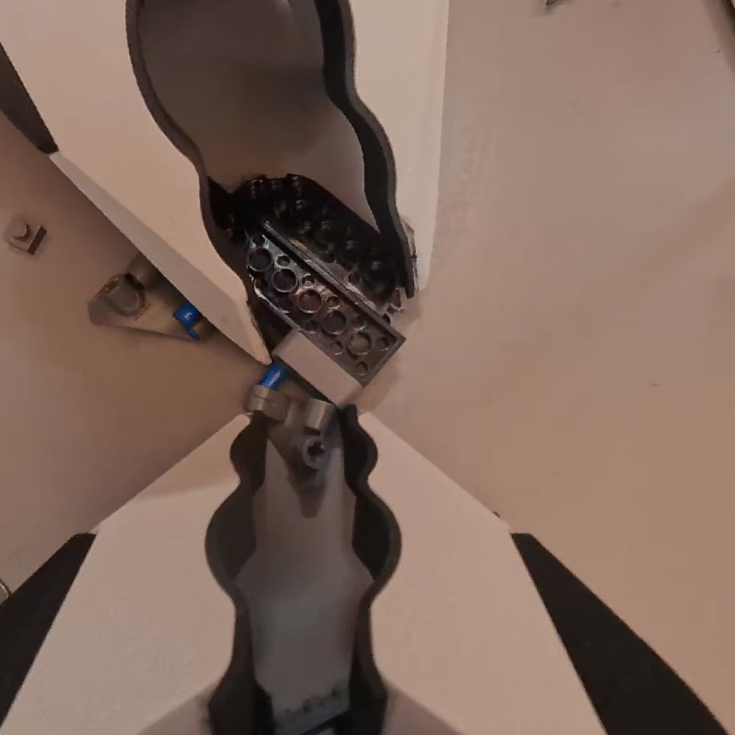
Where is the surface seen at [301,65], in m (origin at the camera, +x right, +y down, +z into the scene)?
(-0.020, -0.080, 0.180)

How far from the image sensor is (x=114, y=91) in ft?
0.363

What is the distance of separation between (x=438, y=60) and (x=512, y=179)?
0.053m

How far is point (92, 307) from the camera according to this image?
156 millimetres

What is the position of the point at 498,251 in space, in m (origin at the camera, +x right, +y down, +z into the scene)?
(0.033, -0.028, 0.170)

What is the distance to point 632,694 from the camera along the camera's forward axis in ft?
0.222

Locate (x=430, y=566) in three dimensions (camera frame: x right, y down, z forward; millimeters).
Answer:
(9, 30, 85)

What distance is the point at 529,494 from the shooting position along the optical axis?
0.506 feet

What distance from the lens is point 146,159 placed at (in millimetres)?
117

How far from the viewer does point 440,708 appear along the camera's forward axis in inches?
2.48

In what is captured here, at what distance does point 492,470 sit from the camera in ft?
0.509

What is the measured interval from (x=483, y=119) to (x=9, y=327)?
0.459 ft

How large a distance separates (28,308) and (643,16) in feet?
0.601

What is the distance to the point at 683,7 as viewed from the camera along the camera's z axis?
0.189 metres

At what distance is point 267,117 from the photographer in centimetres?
17.6
